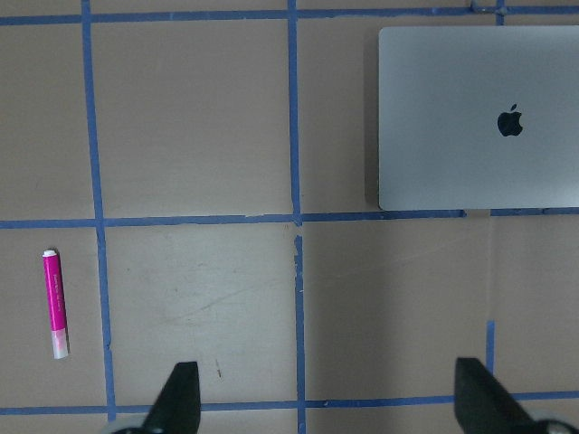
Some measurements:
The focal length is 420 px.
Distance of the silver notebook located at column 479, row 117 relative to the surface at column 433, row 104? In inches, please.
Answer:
~2.3 in
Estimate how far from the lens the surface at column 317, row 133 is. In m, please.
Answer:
Looks like 0.488 m.
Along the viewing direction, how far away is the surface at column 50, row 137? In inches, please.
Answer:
I'd say 19.1 in.
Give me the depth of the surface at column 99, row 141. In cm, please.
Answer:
Estimated at 48.6 cm.
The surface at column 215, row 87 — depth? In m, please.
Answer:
Close to 0.481 m.
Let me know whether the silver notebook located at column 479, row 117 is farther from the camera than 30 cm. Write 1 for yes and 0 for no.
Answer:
1
